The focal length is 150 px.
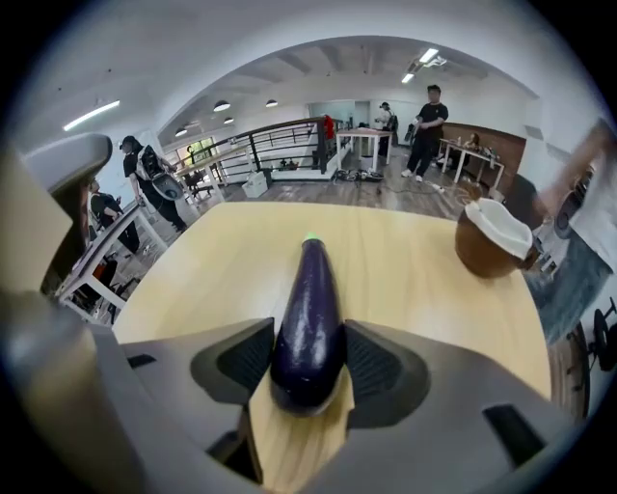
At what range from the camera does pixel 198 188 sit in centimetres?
307.5

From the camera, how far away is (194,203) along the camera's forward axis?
2.704m

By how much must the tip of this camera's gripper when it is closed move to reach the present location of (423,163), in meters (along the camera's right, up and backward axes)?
(2.140, 1.667, -2.005)

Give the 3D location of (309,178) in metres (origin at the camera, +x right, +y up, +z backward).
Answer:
(-0.015, 1.246, -2.448)

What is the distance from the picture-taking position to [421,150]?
6.611 ft

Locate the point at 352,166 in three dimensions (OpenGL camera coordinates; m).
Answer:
(0.934, 1.854, -2.957)

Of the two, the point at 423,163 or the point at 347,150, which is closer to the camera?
the point at 423,163

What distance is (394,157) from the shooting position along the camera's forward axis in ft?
11.895

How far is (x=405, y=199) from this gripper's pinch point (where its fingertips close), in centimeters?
227.3

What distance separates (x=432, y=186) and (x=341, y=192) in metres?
1.815

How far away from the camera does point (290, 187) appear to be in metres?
2.370

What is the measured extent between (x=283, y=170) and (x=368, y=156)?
5.861 feet

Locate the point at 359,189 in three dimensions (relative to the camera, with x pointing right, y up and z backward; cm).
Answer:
(72.7, 89.3, -204.6)

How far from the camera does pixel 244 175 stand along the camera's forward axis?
311.1cm

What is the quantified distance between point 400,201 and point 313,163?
1.776 meters

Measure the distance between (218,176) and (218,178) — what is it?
0.079 meters

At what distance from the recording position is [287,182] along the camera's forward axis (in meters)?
2.558

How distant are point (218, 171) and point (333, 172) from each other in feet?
8.888

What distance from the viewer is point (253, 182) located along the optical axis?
212.9cm

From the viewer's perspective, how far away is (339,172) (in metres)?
2.492

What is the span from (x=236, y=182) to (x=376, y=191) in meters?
2.997

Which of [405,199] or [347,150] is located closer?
[405,199]
